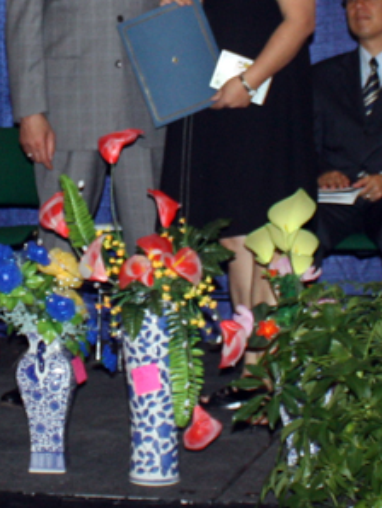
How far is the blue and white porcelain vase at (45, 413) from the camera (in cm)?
309.2
